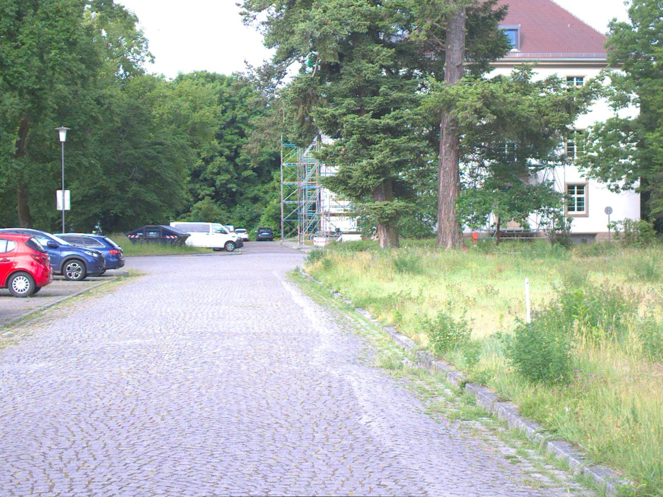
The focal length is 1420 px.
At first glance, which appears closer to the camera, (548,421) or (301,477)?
(301,477)

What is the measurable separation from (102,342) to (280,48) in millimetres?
38210

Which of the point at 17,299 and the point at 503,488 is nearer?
the point at 503,488

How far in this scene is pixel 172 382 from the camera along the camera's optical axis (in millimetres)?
14037

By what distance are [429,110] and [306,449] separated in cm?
4283

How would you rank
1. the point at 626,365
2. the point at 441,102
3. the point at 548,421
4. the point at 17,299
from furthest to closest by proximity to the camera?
1. the point at 441,102
2. the point at 17,299
3. the point at 626,365
4. the point at 548,421

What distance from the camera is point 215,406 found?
1210cm

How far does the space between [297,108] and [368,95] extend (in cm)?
734

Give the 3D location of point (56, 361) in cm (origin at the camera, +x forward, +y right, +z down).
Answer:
(1700, -331, 135)

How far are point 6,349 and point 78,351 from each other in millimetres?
1614

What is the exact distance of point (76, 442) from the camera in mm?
10161

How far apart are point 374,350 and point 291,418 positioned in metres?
7.16

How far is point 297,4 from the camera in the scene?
2247 inches

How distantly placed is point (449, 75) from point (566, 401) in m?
48.9

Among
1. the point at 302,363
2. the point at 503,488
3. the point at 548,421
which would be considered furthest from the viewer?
the point at 302,363

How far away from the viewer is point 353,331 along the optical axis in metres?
21.7

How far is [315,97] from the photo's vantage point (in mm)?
56021

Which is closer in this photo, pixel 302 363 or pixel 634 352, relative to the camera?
pixel 634 352

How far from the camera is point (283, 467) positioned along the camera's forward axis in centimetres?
924

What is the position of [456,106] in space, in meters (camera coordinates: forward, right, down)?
(51.43, 4.51, -5.12)

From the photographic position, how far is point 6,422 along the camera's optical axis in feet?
37.0

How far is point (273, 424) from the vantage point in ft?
36.6

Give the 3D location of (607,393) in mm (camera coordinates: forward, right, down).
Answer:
(11050, 2136, 1116)
